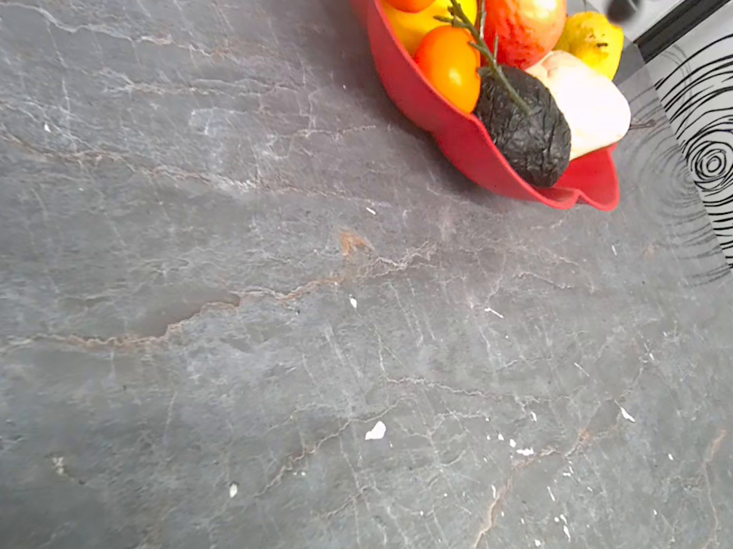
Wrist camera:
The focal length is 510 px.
Question: If columns are counted from the image's left edge, is the yellow fruit at <590, 38>'s column number minus the smaller orange at <449, 63>'s negative or positive? Return JSON.
Answer: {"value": "positive"}

Question: Suppose this photo were printed on window glass so it reads correctly from indoors. Seen from indoors, is the yellow fruit at <590, 38> to the right or left of the smaller orange at <449, 63>? Return JSON.
Answer: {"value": "right"}

